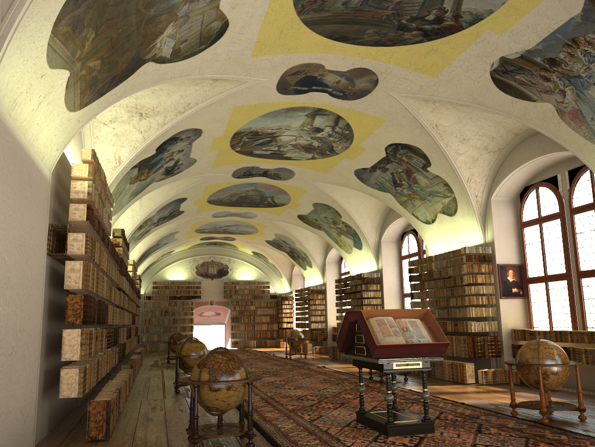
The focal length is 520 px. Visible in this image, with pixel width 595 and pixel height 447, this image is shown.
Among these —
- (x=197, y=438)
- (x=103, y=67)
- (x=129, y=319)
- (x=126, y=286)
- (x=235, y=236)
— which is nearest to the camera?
(x=197, y=438)

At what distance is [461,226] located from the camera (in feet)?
53.4

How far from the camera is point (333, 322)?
29741 millimetres

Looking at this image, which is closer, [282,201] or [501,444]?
[501,444]

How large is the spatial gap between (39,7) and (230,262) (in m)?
33.8

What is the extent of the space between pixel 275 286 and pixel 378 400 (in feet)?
92.1

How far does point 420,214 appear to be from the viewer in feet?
58.7

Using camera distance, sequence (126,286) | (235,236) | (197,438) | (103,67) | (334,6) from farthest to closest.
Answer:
(235,236)
(126,286)
(334,6)
(103,67)
(197,438)

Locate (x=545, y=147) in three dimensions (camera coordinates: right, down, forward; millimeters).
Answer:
(6326, -2199, 13151)

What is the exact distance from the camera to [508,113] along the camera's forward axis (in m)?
11.8

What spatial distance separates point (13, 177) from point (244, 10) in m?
4.83

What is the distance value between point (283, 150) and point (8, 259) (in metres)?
12.2

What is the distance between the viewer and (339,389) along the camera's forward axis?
13613 mm

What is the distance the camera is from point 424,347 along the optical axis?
8.06m

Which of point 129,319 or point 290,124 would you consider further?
point 129,319

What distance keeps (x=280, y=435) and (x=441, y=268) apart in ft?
32.4

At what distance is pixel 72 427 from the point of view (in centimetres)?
933

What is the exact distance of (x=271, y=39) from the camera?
10.1 metres

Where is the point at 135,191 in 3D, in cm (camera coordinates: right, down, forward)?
(-488, -128, 1547)

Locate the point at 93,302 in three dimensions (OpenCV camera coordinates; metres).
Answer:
(-3.55, 1.20, 8.95)

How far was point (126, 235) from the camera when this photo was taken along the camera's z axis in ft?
65.9

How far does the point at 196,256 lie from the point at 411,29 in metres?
30.2
